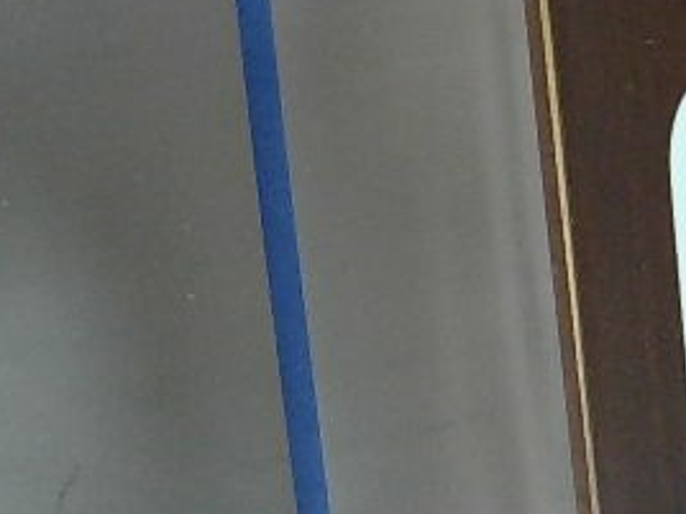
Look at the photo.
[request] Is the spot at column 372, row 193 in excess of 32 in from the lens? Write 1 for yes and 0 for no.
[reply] 0
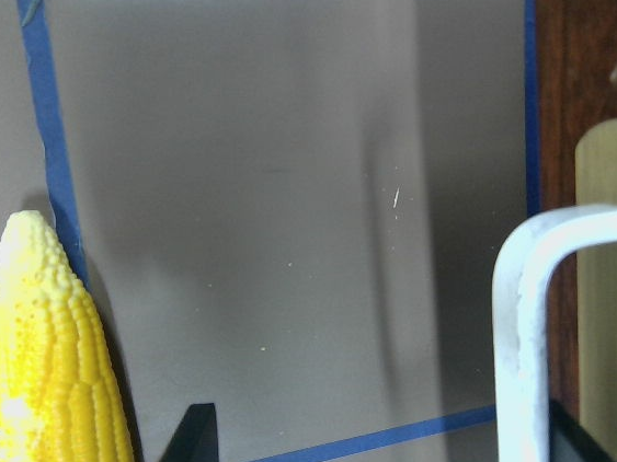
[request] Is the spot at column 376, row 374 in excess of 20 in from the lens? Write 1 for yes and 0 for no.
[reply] 0
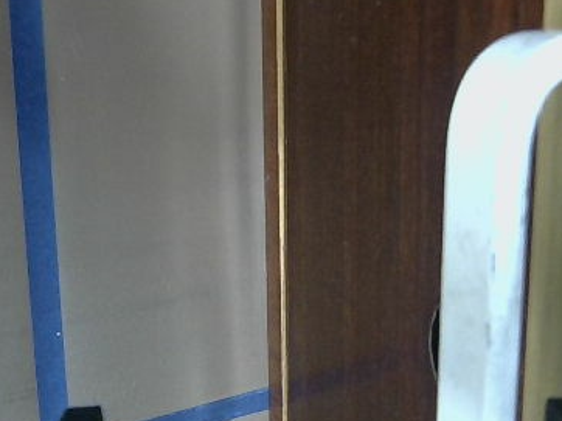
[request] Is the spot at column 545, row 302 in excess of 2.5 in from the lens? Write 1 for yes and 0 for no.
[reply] 1
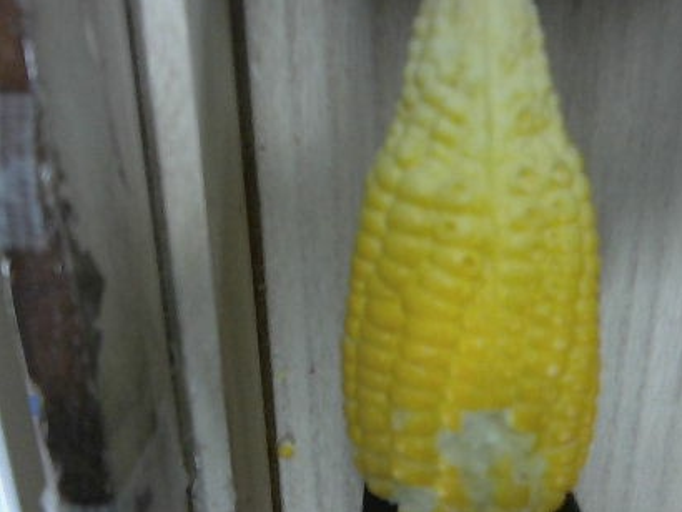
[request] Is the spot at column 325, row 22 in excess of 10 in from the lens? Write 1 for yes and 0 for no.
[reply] 0
